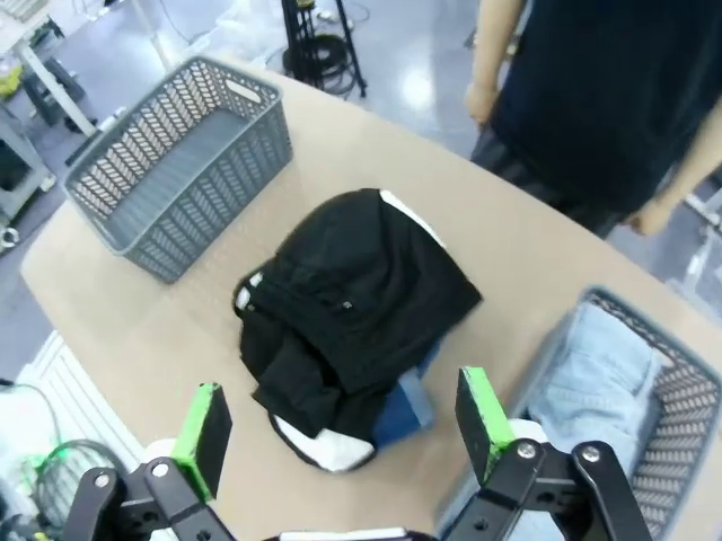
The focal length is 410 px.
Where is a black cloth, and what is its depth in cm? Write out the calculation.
Position in the image: (359, 292)
Endpoints: (266, 407), (417, 225)
Size in pixels = √((417 - 266)² + (407 - 225)²) = 236 px
True size ≈ 24.7 cm
Distance from the camera = focal length × true size / size in pixels = 410 × 24.7 / 236 = 42.9 cm
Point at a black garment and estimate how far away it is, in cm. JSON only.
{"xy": [492, 154], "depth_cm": 74.4}
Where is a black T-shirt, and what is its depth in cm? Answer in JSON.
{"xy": [613, 85], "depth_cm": 43.4}
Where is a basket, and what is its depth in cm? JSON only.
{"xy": [182, 163], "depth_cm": 61.9}
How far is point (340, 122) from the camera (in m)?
0.624
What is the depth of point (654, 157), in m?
0.489
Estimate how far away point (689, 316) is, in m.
0.452
